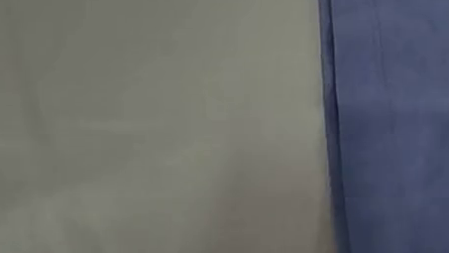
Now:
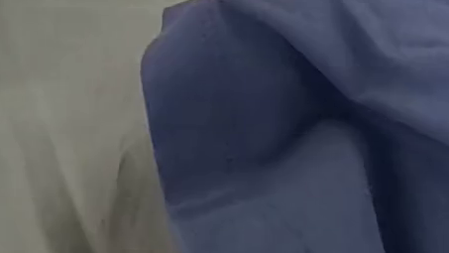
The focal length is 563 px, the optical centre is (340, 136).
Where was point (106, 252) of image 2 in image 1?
out of view
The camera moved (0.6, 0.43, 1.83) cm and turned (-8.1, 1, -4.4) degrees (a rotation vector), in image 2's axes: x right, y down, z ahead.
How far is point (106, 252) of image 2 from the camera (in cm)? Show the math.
Same point in image 1: out of view, so can't triangulate
Depth by eye ≈ 13.9 cm
